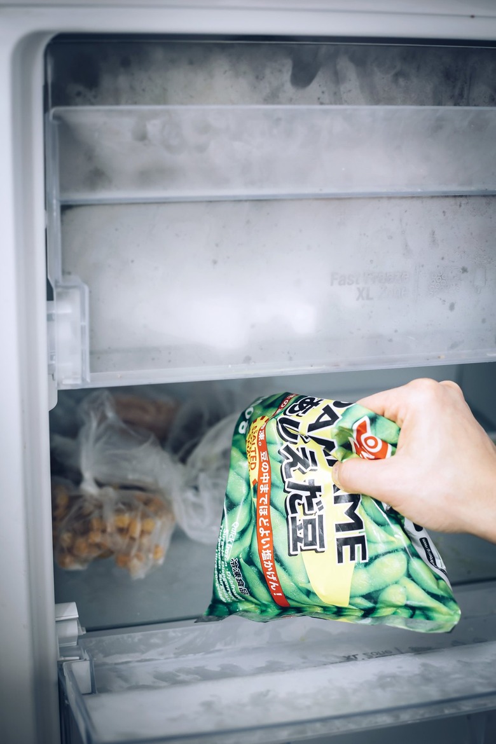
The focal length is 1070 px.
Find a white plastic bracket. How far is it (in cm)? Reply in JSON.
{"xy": [68, 336], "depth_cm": 85.7}
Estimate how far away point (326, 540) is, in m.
0.884
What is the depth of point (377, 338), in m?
0.937
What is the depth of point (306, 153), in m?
0.875
